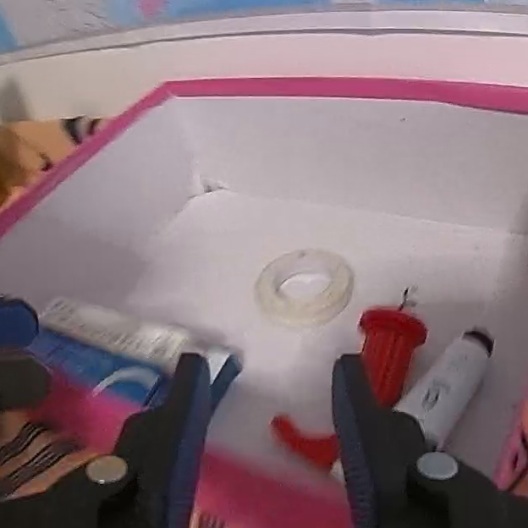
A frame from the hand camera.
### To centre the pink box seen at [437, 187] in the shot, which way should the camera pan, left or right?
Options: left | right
right

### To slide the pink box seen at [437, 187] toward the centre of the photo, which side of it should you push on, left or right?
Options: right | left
right

